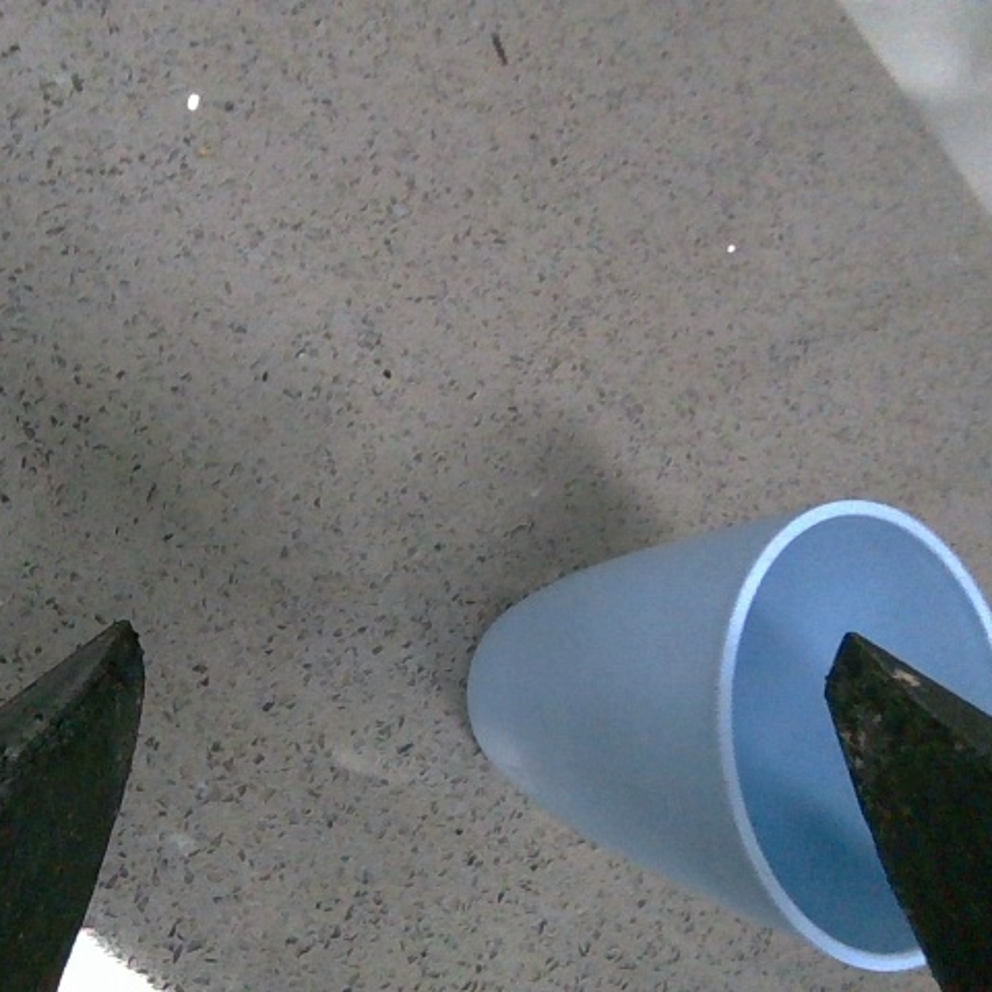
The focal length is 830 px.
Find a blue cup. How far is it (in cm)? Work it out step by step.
Pixel: (647, 693)
Opposite edges: (668, 874), (839, 502)
Size in the image = √((839 - 668)² + (874 - 502)²) = 409 px
Real size ≈ 7.2 cm
Depth = focal length × real size / size in the image = 830 × 7.2 / 409 = 14.6 cm
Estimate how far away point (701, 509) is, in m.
0.270
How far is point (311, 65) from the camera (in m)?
0.234
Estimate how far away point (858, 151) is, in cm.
34.6
